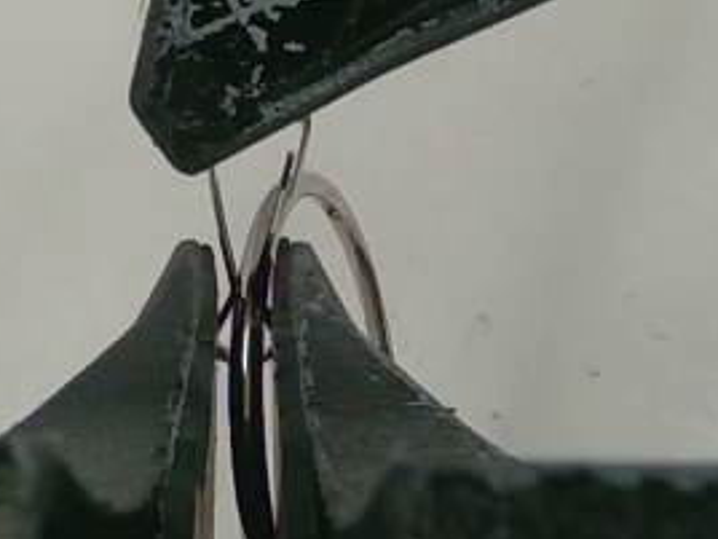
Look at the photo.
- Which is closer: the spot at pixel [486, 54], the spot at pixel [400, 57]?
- The spot at pixel [400, 57]
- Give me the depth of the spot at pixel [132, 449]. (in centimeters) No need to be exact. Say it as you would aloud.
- Eight centimetres
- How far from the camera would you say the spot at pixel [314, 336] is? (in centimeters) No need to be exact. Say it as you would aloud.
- Eleven centimetres
